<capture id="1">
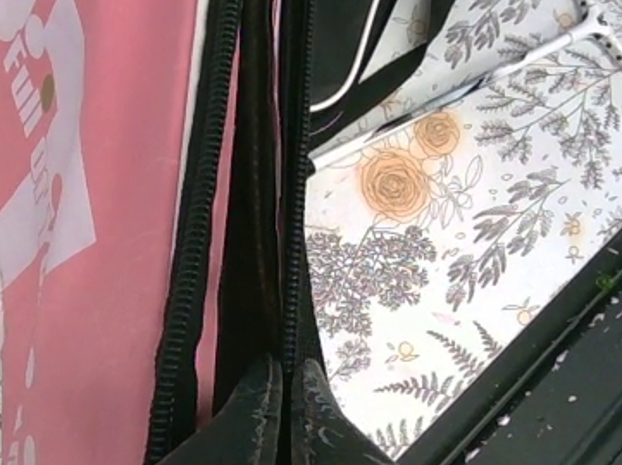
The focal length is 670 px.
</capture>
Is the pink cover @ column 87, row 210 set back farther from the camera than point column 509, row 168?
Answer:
No
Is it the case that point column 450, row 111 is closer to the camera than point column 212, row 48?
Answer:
No
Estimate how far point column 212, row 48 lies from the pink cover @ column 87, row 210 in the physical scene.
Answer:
5cm
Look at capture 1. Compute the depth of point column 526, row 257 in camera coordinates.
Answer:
38cm
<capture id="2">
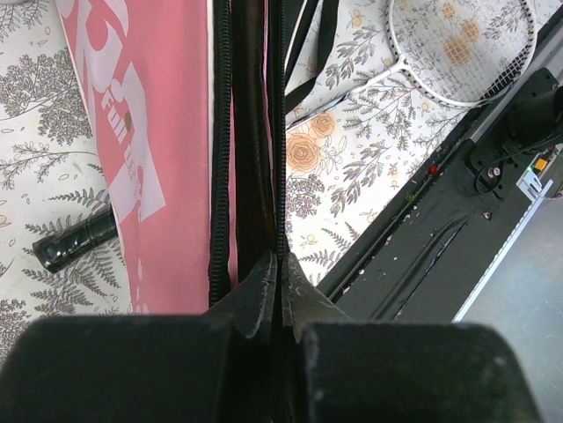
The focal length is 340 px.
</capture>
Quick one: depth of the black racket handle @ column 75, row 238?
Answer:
28cm
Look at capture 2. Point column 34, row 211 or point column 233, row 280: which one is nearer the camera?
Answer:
Point column 233, row 280
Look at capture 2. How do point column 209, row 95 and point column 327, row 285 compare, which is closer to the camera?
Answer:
Point column 209, row 95
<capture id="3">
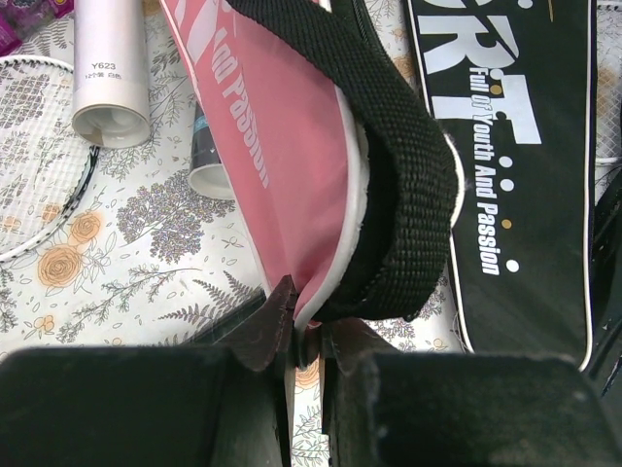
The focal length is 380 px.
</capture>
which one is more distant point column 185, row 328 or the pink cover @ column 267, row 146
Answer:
Point column 185, row 328
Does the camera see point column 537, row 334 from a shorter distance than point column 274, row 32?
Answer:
No
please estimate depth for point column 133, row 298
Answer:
33cm
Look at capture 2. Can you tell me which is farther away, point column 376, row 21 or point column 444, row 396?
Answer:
Point column 376, row 21
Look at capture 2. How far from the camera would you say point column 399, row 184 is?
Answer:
39cm
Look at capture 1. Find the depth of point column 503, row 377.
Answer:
37cm
